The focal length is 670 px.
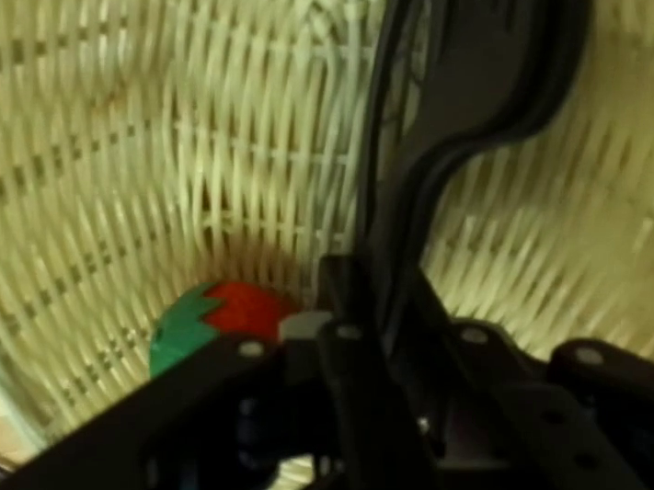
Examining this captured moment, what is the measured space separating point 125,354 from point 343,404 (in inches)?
4.47

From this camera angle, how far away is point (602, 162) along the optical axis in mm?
153

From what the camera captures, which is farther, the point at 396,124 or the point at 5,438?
the point at 5,438

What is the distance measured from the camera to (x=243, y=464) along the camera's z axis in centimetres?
12.0

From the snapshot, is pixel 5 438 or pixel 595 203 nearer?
pixel 595 203

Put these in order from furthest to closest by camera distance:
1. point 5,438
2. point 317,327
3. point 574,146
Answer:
point 5,438, point 574,146, point 317,327

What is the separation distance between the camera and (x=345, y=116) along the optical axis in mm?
155

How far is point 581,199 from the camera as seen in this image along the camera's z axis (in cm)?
15.9

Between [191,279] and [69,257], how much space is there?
0.118 feet

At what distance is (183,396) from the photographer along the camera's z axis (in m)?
0.103

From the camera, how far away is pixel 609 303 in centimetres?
17.0

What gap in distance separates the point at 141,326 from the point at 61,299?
0.029 m

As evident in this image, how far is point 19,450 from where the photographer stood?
328 millimetres

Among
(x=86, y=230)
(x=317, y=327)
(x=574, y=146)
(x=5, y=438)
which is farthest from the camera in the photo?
(x=5, y=438)

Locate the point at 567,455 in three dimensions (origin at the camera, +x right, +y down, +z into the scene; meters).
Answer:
(0.031, 0.027, 0.093)

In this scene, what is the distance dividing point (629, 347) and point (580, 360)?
5.8cm

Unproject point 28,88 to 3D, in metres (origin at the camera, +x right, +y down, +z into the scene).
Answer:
(-0.067, -0.035, 0.146)

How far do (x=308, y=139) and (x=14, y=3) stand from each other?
71 millimetres

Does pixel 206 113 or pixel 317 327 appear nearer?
pixel 317 327

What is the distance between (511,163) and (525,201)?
0.011 metres

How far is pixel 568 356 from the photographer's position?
125 millimetres

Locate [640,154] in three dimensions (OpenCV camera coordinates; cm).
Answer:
(6.5, -1.9, 14.9)

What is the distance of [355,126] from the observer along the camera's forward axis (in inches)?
6.15
